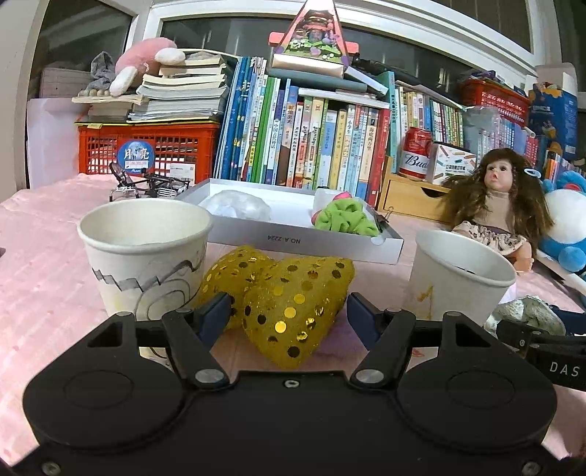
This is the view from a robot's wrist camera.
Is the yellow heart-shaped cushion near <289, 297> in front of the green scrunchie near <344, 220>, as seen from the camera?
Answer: yes
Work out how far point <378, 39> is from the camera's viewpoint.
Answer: Maybe 64.5 cm.
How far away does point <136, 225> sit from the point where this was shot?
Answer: It's 15.3 cm away.
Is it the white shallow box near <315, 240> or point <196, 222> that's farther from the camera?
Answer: The white shallow box near <315, 240> is more distant.
